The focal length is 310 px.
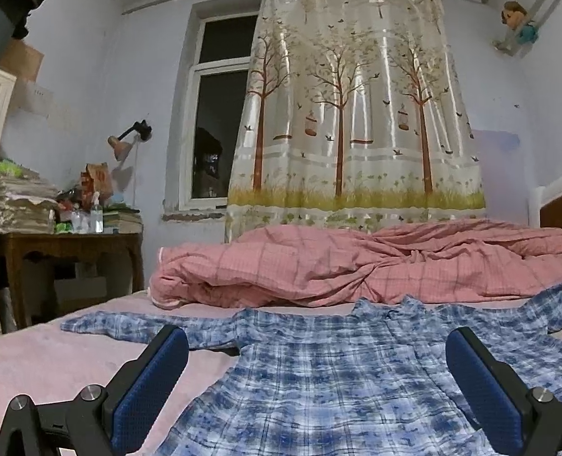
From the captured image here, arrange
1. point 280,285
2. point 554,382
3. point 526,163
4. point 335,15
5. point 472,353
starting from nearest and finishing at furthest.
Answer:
point 472,353
point 554,382
point 280,285
point 526,163
point 335,15

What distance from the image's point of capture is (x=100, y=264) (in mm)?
1608

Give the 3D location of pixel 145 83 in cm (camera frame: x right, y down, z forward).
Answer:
(-95.8, -99.2, 179.1)

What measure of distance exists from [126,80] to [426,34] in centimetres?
206.6

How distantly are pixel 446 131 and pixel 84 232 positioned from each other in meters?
1.972

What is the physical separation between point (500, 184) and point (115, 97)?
2594 millimetres

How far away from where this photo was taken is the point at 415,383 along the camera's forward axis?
0.349 m

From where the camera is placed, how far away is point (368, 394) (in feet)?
1.121

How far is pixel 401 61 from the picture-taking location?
1.452 meters

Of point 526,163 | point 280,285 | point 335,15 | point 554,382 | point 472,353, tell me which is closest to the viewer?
point 472,353

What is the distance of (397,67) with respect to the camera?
4.697 feet

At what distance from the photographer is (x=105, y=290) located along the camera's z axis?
155.1 cm

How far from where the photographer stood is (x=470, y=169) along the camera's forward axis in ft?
4.609

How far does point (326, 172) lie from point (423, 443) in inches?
57.82

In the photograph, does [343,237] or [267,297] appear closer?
[267,297]

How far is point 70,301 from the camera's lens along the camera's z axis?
1.346 metres

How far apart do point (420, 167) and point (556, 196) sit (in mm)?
851

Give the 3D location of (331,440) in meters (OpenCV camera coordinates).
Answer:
(0.045, 0.212, 0.247)

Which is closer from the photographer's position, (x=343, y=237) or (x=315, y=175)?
(x=343, y=237)

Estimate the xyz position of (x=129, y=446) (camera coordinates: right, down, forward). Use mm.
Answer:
(-46, 61, 63)

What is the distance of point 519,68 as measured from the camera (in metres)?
1.407

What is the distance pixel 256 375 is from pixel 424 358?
272 mm

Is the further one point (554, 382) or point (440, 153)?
point (440, 153)
